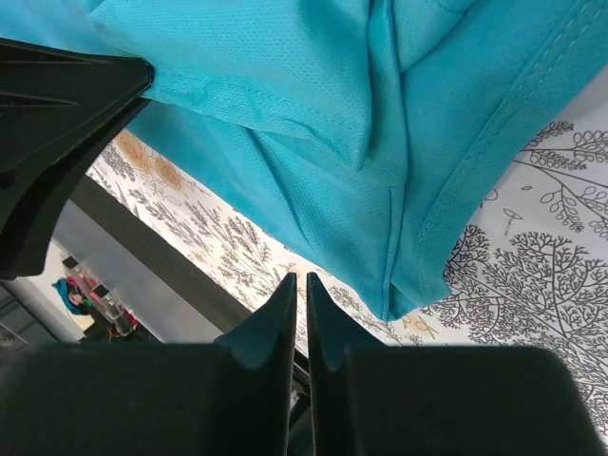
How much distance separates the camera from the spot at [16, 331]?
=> ~2067 mm
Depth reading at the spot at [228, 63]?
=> ~139 mm
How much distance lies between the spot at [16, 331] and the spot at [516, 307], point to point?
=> ~2612 mm
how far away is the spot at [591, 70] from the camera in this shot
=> ~88 mm
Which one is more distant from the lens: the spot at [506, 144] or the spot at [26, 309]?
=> the spot at [26, 309]
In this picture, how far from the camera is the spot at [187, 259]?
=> ~374 mm
